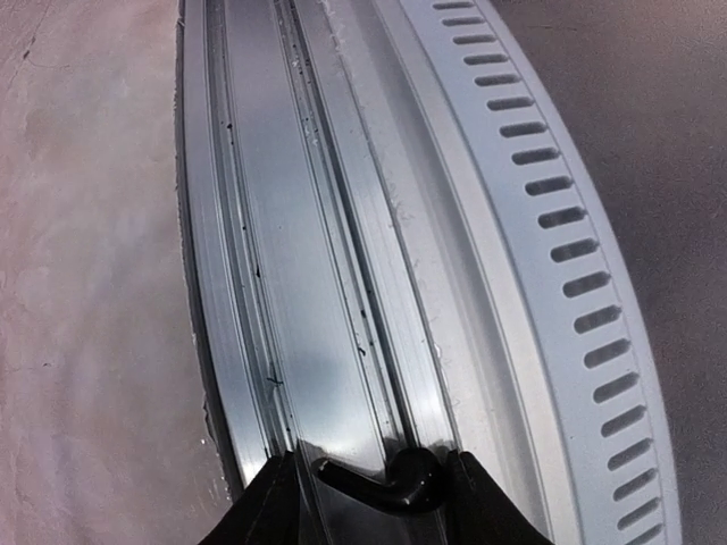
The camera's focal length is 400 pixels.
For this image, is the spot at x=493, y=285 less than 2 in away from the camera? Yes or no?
no
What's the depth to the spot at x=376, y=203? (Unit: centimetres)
11.5 cm
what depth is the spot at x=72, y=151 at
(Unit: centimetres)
12.3 cm
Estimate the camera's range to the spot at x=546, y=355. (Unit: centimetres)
10.3 cm
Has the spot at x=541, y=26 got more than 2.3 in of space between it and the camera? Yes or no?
yes
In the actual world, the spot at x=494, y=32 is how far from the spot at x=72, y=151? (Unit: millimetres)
172 mm
